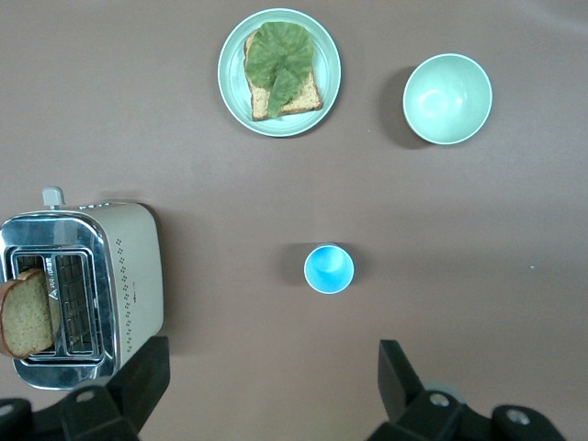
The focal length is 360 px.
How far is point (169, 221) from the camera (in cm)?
63.4
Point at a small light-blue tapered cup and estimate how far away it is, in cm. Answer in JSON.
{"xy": [329, 270], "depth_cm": 62.0}
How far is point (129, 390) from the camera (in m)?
0.117
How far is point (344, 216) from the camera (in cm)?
62.6
